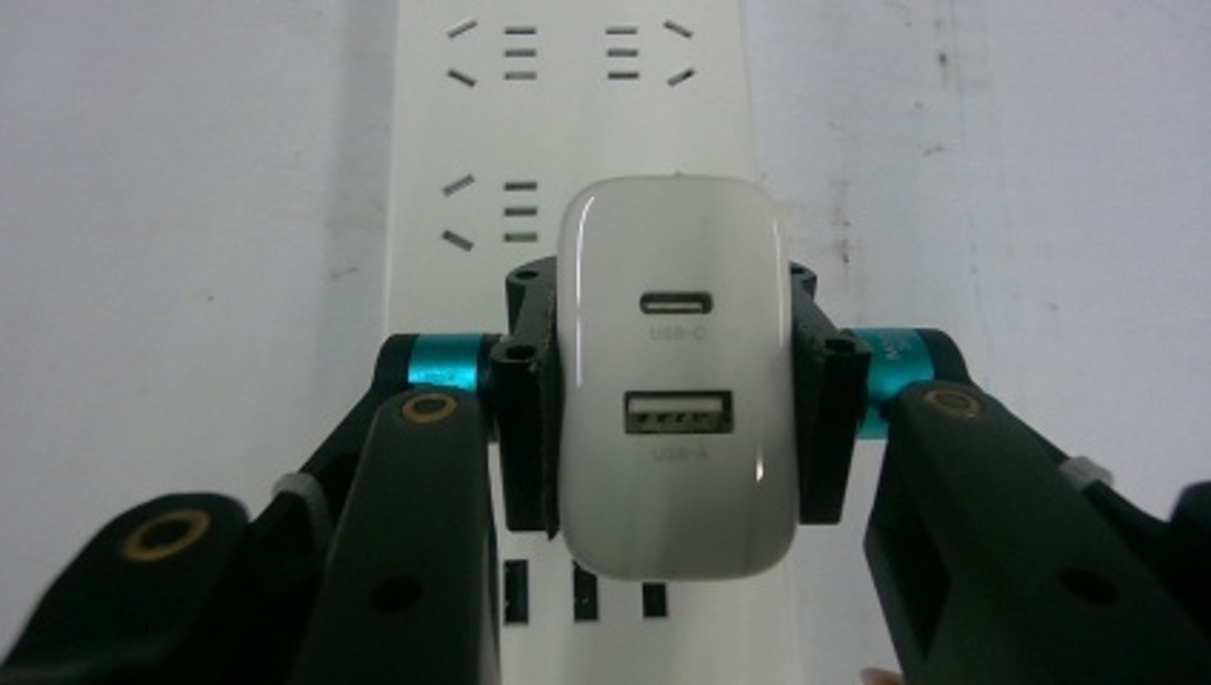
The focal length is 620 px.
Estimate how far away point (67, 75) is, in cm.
17.7
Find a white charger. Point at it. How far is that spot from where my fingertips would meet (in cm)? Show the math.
Where the fingertips would meet: at (654, 378), depth ≈ 11.2 cm
White charger: at (678, 375), depth ≈ 9.0 cm
Forward = object depth − fingertip depth = 9.0 − 11.2 = -2.2 cm
Right of the fingertips ≈ 0.2 cm
Down from the fingertips ≈ -0.2 cm
Total distance = √(forward² + right² + down²) = √((-2.2)² + 0.2² + (-0.2)²) = 2.2 cm
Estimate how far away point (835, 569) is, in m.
0.157
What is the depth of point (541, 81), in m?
0.150
